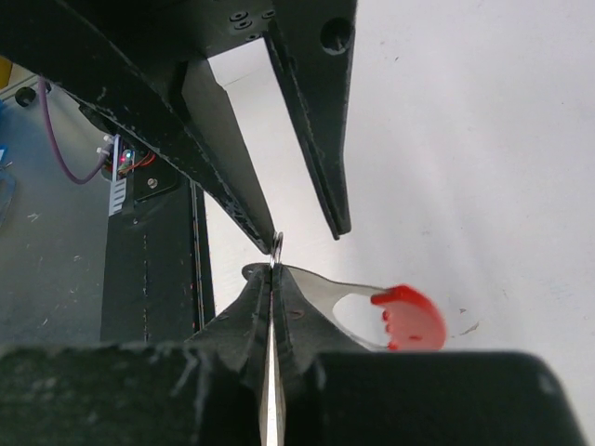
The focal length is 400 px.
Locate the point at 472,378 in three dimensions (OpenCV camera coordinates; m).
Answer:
(0.014, 0.012, 0.032)

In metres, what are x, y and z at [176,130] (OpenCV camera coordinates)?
(-0.033, -0.025, 0.106)

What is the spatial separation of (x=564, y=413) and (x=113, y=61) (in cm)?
9.5

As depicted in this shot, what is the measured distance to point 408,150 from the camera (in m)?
0.428

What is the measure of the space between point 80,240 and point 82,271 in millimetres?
52

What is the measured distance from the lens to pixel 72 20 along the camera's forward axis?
73 millimetres

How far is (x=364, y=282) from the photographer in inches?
15.08

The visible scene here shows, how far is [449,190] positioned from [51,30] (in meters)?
0.375

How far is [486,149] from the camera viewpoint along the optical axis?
400 mm

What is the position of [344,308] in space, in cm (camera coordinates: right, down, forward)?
(4.4, 8.0, 38.0)

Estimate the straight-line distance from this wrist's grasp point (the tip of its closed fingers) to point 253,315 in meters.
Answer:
0.054

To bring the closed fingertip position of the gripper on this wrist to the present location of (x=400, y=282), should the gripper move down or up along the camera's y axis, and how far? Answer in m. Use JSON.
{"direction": "down", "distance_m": 0.036}

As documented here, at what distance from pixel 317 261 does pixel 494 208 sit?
17.0cm

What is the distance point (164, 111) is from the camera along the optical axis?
0.100m

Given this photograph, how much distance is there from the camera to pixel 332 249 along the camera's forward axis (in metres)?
0.409

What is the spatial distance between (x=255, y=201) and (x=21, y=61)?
86mm

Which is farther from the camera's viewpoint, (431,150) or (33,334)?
(33,334)

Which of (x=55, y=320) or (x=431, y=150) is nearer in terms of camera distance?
(x=431, y=150)

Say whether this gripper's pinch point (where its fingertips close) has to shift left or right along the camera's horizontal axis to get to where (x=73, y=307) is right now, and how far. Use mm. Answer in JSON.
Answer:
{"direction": "left", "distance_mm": 278}

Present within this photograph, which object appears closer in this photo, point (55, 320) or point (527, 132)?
point (527, 132)

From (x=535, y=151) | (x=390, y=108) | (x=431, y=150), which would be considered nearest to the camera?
(x=535, y=151)

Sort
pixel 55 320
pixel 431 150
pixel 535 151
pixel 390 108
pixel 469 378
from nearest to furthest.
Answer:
1. pixel 469 378
2. pixel 535 151
3. pixel 431 150
4. pixel 390 108
5. pixel 55 320

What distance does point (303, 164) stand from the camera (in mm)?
466

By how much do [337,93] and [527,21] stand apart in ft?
1.496

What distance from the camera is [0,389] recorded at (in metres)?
0.030

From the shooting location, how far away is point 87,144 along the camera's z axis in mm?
634

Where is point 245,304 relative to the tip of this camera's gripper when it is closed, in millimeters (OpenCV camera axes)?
(-4, 2, -47)
